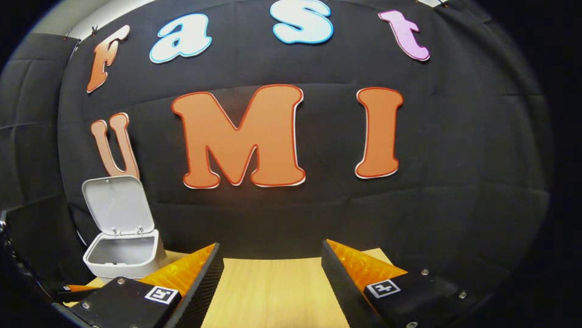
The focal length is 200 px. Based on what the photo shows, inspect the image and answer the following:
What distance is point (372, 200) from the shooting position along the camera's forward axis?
1.878ft

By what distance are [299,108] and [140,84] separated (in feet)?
1.69

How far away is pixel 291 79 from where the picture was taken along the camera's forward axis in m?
0.46

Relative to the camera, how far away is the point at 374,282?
7.9 centimetres

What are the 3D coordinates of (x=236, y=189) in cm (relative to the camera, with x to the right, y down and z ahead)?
(-15.8, 8.4, 54.2)

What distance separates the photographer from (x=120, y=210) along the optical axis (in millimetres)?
364

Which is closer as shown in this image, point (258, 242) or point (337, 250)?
point (337, 250)

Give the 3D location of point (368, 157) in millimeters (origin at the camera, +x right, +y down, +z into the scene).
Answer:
(227, -21, 532)

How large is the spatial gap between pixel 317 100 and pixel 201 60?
353mm

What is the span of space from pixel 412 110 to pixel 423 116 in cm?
5.5

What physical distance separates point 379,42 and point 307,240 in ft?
2.51

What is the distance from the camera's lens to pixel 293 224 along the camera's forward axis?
58.4 centimetres

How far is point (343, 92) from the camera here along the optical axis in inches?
18.84

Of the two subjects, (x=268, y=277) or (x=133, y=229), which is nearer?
(x=133, y=229)

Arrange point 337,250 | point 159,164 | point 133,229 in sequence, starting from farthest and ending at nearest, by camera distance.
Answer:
1. point 159,164
2. point 133,229
3. point 337,250

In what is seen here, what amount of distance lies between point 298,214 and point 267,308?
341 millimetres

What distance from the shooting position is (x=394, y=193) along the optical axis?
570mm

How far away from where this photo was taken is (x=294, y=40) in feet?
1.42

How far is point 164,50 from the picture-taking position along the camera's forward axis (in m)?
0.41

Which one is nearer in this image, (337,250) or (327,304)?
(337,250)

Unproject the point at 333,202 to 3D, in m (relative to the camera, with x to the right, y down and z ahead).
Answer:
(0.129, 0.129, 0.567)

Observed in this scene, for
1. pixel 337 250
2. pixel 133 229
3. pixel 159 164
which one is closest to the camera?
pixel 337 250

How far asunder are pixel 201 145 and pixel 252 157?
0.15 metres
